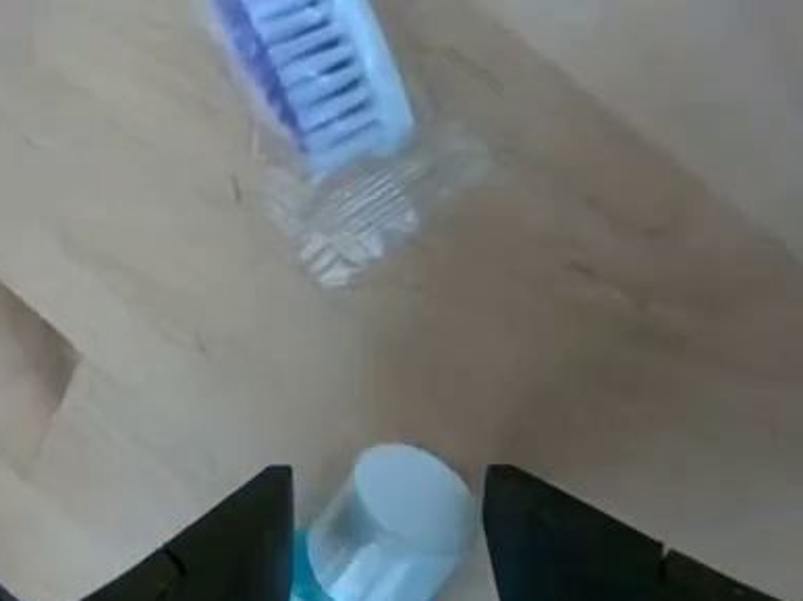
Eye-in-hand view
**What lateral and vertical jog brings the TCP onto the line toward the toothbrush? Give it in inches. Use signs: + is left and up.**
(0.5, 2.6)

